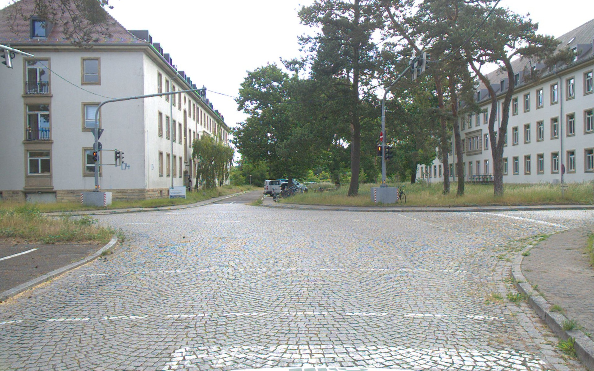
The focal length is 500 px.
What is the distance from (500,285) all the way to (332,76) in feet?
85.9

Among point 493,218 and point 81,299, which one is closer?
point 81,299

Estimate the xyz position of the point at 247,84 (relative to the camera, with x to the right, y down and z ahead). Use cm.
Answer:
(-567, -959, 5151)

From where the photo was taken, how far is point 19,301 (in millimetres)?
7098

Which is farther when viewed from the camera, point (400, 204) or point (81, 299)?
point (400, 204)

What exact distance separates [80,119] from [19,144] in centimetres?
508

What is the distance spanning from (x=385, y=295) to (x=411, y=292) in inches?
15.2

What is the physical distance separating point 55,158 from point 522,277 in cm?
3982

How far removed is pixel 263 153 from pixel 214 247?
37428 millimetres

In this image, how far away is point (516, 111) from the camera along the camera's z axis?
6185 centimetres

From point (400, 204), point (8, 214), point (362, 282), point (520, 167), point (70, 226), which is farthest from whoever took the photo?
point (520, 167)

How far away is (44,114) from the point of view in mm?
39988

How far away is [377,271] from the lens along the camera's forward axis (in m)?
8.55

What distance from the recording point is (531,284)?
7.18 meters

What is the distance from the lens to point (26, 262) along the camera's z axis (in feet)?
32.3

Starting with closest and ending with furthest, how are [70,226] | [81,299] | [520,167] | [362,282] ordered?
[81,299], [362,282], [70,226], [520,167]

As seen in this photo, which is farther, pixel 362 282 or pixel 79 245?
pixel 79 245

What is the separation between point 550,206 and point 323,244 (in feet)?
62.2

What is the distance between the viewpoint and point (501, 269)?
900 cm

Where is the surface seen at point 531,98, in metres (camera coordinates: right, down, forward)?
(26.58, -9.33, 57.86)

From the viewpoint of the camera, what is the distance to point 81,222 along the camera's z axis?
14455 millimetres

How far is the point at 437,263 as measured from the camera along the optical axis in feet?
31.0

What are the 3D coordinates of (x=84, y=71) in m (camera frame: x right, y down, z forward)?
(-17.48, -8.50, 40.10)
